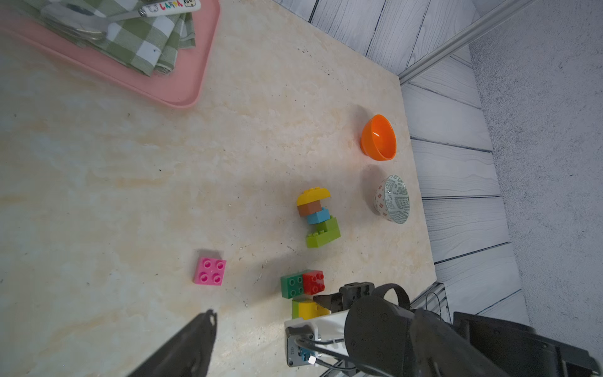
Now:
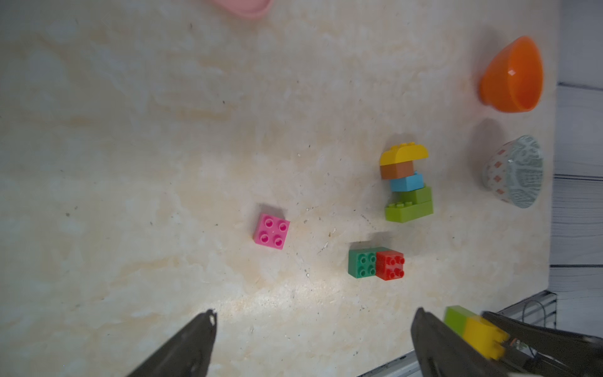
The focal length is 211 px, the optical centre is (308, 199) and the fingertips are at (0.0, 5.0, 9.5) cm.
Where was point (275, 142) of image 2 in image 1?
[208, 198]
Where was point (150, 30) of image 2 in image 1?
[90, 119]
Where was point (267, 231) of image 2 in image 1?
[206, 271]
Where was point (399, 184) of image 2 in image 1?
[312, 218]
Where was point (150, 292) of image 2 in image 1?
[86, 353]
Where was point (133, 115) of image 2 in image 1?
[71, 188]
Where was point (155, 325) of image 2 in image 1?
out of view
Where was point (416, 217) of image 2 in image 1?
[328, 242]
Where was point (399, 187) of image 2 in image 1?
[313, 220]
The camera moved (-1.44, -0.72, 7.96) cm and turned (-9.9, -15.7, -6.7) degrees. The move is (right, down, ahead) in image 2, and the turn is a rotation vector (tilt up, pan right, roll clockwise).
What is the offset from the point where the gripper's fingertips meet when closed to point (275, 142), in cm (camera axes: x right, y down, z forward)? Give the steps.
Same point in image 1: (208, 198)
Lens distortion: small, but non-square pixels can throw off triangulation
Estimated depth: about 24.6 cm
Right of the camera: about -3.9 cm
Down from the camera: about -6.2 cm
From the fingertips = (right, down, depth) - fingertips = (-3.9, -6.2, 24.6) - (0.0, 5.0, 9.5) = (-3.9, -11.2, 15.1) cm
Between the fingers? no
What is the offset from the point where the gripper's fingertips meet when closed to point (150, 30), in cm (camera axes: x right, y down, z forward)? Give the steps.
Same point in image 1: (90, 119)
Lens distortion: small, but non-square pixels can throw off triangulation
Estimated depth: about 19.6 cm
Right of the camera: about -14.7 cm
Down from the camera: about -14.8 cm
From the fingertips = (right, down, depth) - fingertips = (-14.7, -14.8, 19.6) - (0.0, 5.0, 9.5) = (-14.7, -19.8, 10.1) cm
Between the fingers? no
